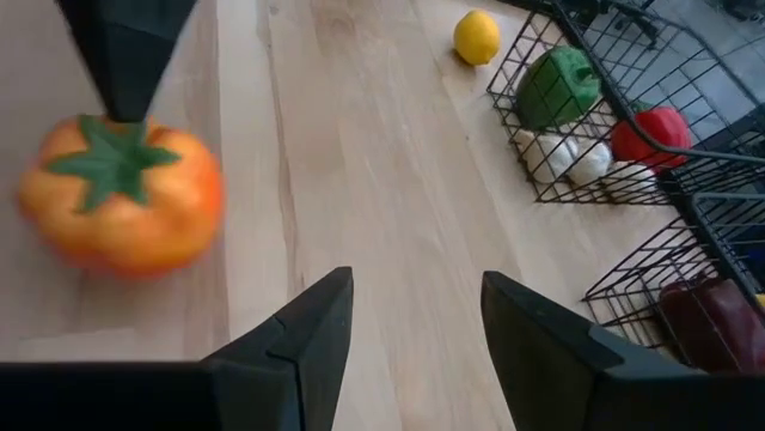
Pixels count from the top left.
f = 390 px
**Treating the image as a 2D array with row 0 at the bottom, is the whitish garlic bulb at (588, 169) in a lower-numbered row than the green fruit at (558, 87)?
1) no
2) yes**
2) yes

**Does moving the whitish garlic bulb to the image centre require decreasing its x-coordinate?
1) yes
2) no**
1) yes

